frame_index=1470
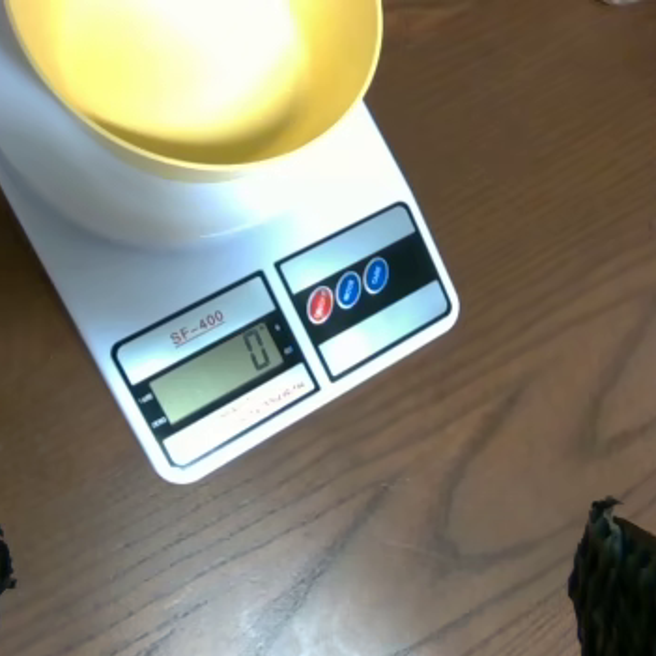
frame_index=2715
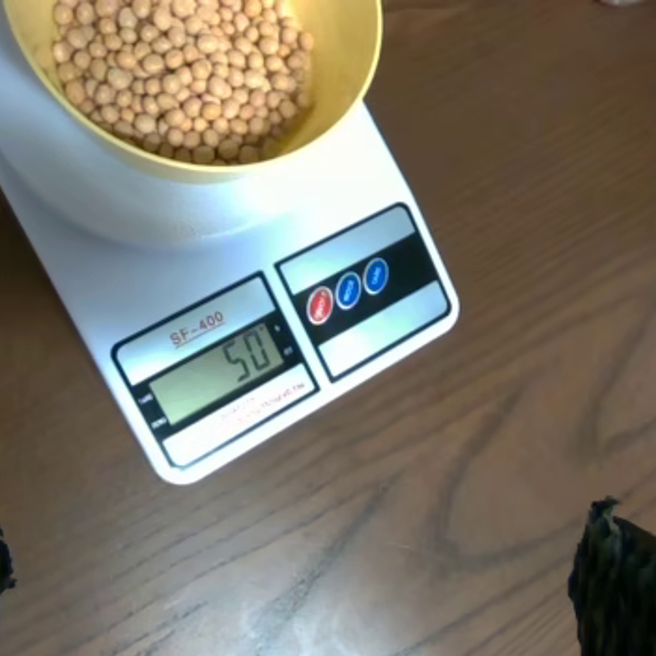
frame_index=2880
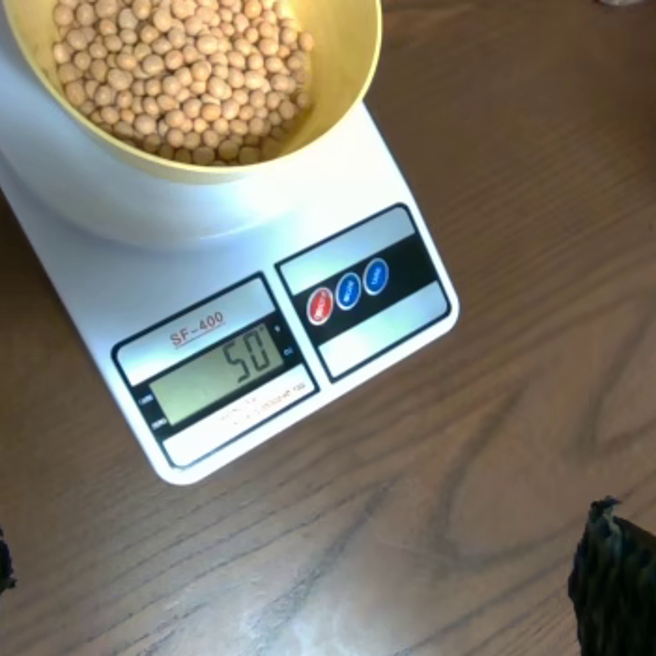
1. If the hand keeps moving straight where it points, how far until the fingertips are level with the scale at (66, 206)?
Roughly 14.4 centimetres
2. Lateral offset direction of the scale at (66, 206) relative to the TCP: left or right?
Left
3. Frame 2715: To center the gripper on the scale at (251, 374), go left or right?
Left
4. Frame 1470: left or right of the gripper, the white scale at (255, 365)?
Left
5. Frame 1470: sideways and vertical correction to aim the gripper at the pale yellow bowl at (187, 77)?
Left by 3.9 centimetres and up by 6.0 centimetres
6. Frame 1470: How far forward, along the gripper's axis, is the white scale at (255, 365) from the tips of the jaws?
Roughly 14.3 centimetres
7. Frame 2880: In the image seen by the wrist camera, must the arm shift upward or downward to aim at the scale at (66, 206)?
Up
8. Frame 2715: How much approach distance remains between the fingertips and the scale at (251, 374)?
Roughly 14.2 centimetres
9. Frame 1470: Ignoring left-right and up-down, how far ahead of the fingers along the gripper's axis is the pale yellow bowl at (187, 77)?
Roughly 17.2 centimetres
